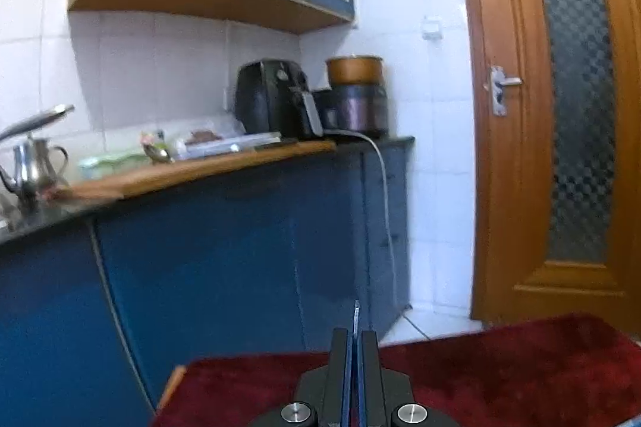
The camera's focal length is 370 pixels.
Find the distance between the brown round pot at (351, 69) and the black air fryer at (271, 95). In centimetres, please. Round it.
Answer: Approximately 38 cm.
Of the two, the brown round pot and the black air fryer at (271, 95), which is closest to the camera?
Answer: The black air fryer.
